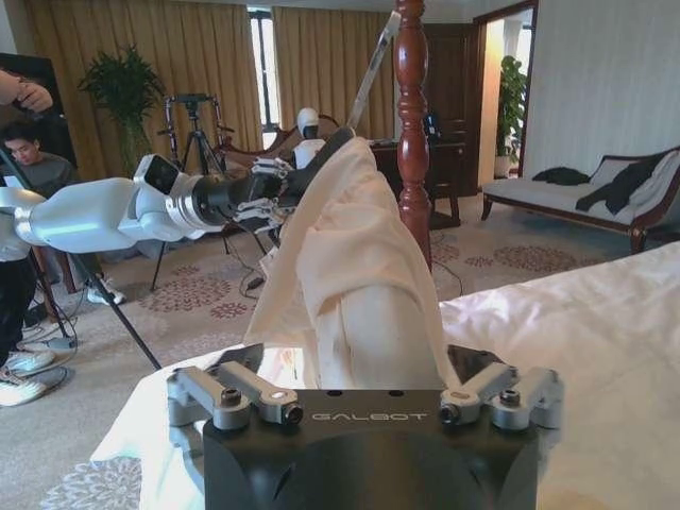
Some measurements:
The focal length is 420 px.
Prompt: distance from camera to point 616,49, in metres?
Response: about 3.497 m

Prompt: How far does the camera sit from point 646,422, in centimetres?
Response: about 60.8 cm

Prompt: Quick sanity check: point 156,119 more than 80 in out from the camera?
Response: yes

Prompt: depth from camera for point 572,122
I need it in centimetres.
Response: about 400.6 cm

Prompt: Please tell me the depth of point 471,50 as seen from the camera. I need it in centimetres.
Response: about 495.7 cm

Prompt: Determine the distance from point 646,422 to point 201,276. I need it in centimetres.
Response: about 284.9 cm

